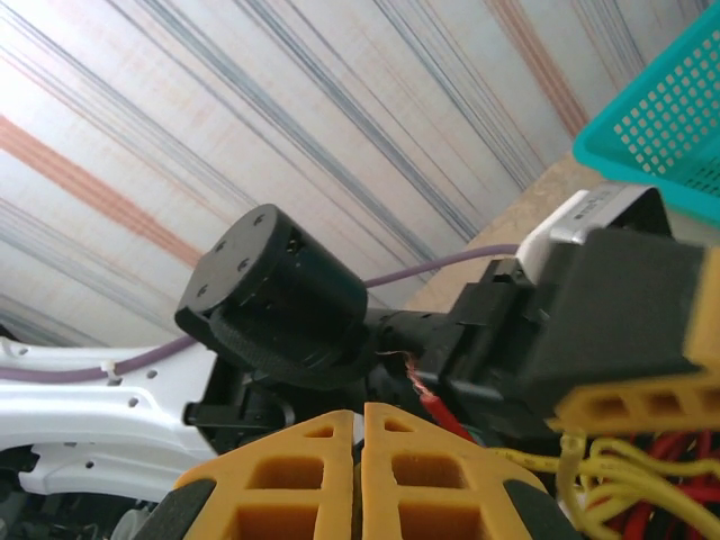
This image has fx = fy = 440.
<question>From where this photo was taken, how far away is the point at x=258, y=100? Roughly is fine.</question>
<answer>about 54 centimetres</answer>
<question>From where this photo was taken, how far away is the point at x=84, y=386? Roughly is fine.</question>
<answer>about 26 centimetres</answer>
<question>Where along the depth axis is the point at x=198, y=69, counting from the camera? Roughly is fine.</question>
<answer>about 51 centimetres</answer>
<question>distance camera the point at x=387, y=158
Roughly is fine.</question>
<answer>about 62 centimetres</answer>
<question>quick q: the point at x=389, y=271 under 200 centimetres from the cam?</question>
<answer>yes</answer>
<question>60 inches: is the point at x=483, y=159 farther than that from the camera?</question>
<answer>no</answer>
